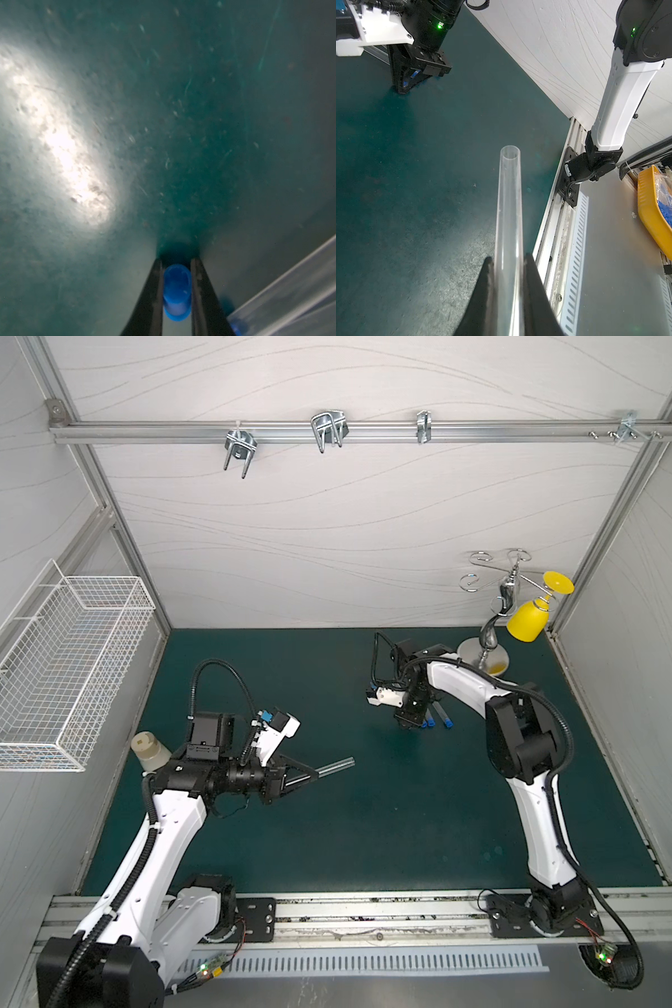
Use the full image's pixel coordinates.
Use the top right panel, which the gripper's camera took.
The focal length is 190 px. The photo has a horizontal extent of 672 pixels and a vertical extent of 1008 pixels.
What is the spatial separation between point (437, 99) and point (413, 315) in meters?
0.332

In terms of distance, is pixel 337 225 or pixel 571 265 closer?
pixel 337 225

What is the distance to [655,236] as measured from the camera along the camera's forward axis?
0.658 meters

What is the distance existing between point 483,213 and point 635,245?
532 mm

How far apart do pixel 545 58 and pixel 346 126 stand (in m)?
0.642

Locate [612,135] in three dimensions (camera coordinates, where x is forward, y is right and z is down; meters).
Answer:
(0.381, 0.220, -0.063)

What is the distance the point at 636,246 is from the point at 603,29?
64.3 cm

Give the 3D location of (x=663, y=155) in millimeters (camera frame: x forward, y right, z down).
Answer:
(691, 590, -43)

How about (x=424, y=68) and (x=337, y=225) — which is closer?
(x=337, y=225)

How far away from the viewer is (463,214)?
30.8 cm

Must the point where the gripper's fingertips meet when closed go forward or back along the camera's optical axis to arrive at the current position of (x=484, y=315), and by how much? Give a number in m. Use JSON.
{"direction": "back", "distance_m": 0.033}

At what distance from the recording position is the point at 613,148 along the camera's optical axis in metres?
0.405

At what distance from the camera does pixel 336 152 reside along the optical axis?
0.798 feet

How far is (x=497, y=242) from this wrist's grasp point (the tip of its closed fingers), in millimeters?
12

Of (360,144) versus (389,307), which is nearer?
(389,307)

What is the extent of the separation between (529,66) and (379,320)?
0.760m

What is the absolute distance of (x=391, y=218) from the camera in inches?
9.79

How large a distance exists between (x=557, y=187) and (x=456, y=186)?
270 mm

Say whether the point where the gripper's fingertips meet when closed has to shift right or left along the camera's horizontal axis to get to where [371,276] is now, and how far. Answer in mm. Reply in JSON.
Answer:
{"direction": "left", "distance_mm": 148}

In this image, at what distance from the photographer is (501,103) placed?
50.8cm

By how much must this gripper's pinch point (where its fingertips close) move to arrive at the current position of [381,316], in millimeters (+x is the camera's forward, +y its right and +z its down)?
(109, -131, 100)

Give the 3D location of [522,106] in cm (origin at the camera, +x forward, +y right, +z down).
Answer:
(56.4, 5.7, -17.5)

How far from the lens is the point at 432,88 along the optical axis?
38.8cm

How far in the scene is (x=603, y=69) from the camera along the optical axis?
63.5cm

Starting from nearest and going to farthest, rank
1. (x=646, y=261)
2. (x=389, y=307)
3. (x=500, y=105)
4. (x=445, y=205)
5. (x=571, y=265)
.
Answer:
(x=389, y=307), (x=445, y=205), (x=571, y=265), (x=500, y=105), (x=646, y=261)

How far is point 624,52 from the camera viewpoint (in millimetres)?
277

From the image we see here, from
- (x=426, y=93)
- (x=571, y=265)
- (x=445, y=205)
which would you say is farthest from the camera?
(x=571, y=265)
